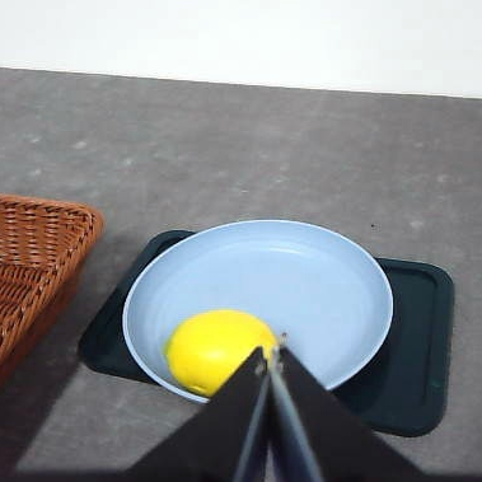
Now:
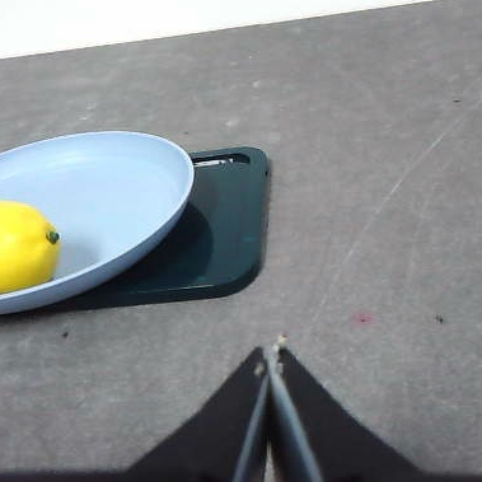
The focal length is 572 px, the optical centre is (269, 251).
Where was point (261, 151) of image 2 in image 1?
[447, 276]
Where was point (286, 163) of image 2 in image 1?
[469, 291]
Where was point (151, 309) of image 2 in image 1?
hidden
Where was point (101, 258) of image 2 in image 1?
hidden
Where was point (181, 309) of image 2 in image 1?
hidden
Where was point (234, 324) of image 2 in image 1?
hidden
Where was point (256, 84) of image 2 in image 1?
[441, 179]
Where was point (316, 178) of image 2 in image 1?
out of view
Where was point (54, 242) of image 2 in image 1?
hidden
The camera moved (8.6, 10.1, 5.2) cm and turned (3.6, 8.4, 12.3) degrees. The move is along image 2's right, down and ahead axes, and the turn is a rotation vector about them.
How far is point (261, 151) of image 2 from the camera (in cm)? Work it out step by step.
Same point in image 1: (447, 276)
Lens distortion: small
Corrected for the turn = (447, 276) rotated by (-3.6, -8.4, -12.3) degrees = (364, 282)
Disparity in y = 282 − 151 = 131 px
Pixels from centre = 282 − 251 = 31 px
Depth = (focal length × move down − pixels from centre × move ahead) ÷ disparity = (572 × 10.1 − 31 × 5.2) ÷ 131 = (5777.2 − 161.2) ÷ 131 = 5616 ÷ 131 = 42.9 cm
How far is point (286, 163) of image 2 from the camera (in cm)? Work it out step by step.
Same point in image 1: (469, 291)
Lens distortion: small
Corrected for the turn = (469, 291) rotated by (-3.6, -8.4, -12.3) degrees = (388, 291)
Disparity in y = 291 − 163 = 128 px
Pixels from centre = 291 − 251 = 40 px
Depth = (focal length × move down − pixels from centre × move ahead) ÷ disparity = (572 × 10.1 − 40 × 5.2) ÷ 128 = (5777.2 − 208) ÷ 128 = 5569.2 ÷ 128 = 43.5 cm
